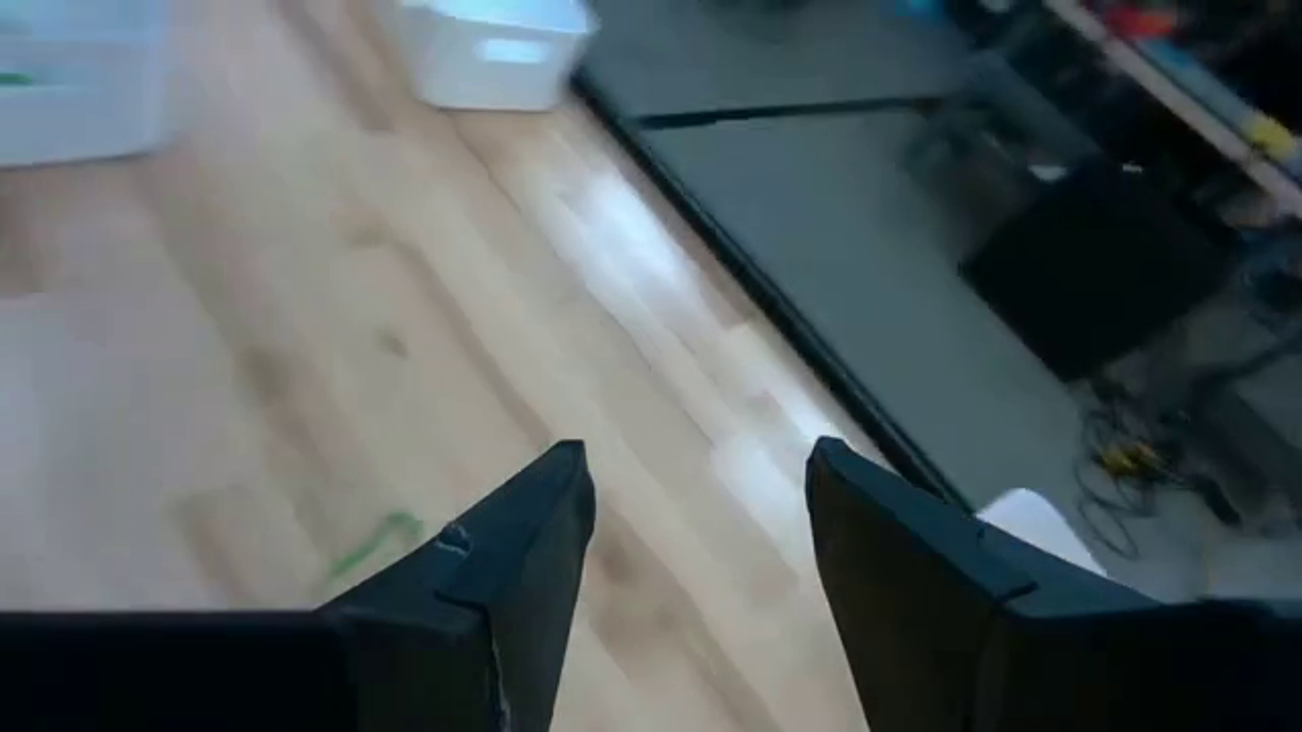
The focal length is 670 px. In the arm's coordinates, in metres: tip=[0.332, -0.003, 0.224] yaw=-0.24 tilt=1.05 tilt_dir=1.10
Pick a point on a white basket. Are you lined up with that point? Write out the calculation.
White basket: at (84, 47)
Where the gripper would land if lowered straight down: (462, 712)
Error right in the picture ≈ -0.242 m
Error up in the picture ≈ 0.265 m
Picture right, in the arm's axes = (cos(yaw), sin(yaw)) = (cos(-0.24), sin(-0.24)) = (0.971, -0.238)
Picture up, in the arm's axes = (-sin(yaw), cos(yaw)) = (0.238, 0.971)
Move = error right · picture right + error up · picture up = -0.242 · (0.971, -0.238) + 0.265 · (0.238, 0.971) = (-0.172, 0.315) m
New position = tip + move = (0.332, -0.003) + (-0.172, 0.315) = (0.160, 0.312) m
Distance to move = √((-0.172)² + 0.315²) = 0.359 m
Lined up (within 0.02 m)? 0.359 ≥ 0.02, so no
